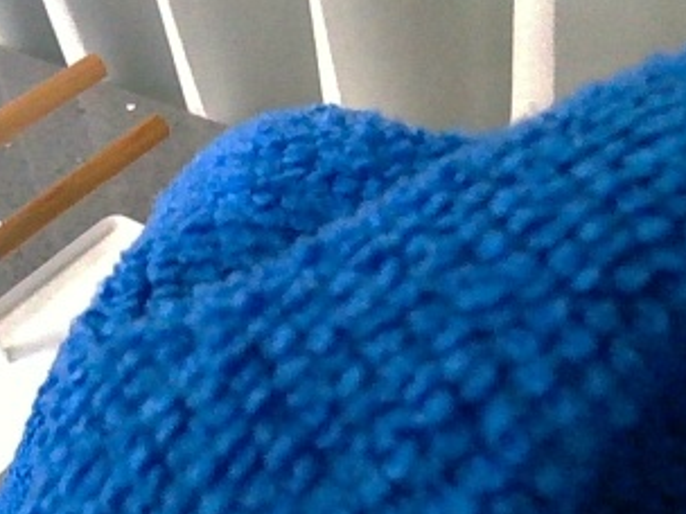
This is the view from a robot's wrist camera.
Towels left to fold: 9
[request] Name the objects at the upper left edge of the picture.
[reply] Two wooden rods.
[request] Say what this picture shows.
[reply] It shows a close-up of a fuzzy blue cloth, with wooden rods and part of a white object beside it.
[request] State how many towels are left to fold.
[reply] There are 9 towels left to fold.
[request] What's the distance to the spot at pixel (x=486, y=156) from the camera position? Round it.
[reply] Roughly 7 centimeters.
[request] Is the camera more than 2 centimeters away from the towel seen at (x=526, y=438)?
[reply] Yes.
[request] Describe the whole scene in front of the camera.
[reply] A bright blue, nubby-textured cloth fills most of the view, close to the camera. To its left are two light brown wooden rods and part of a white object with a raised rim, near a grey speckled surface. Pale grey panels with bright white vertical strips run along the back.
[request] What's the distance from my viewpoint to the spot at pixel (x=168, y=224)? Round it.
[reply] The depth is 8 centimeters.
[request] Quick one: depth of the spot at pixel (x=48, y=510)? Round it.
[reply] 7 centimeters, roughly.
